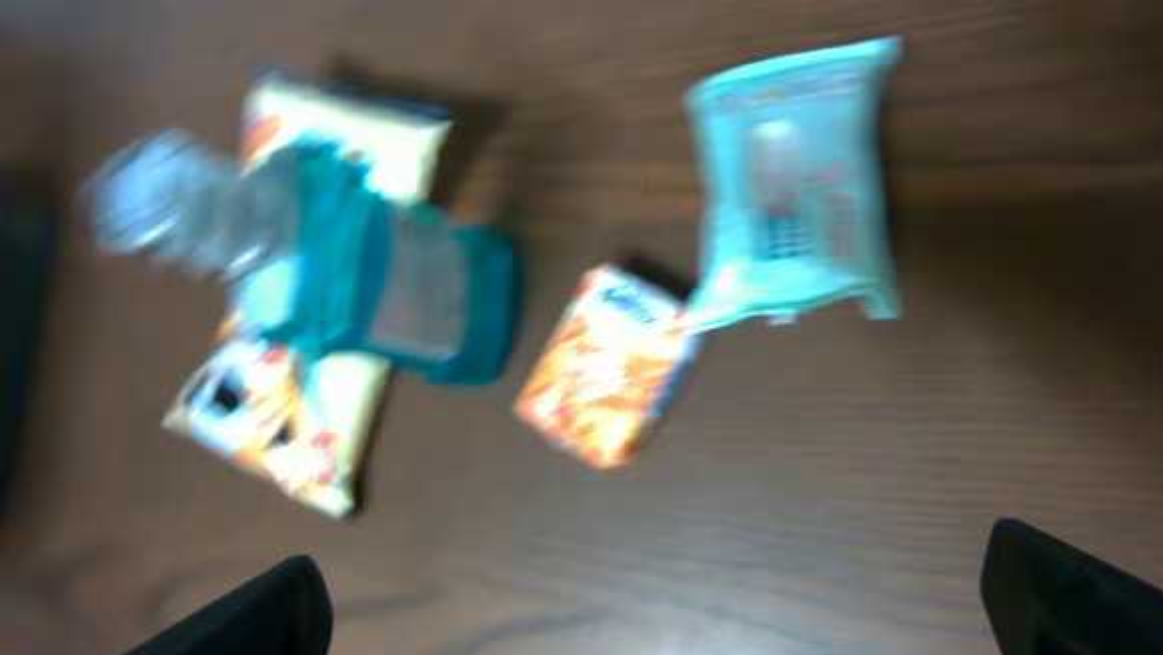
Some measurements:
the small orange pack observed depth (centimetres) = 28
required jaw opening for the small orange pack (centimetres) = 6
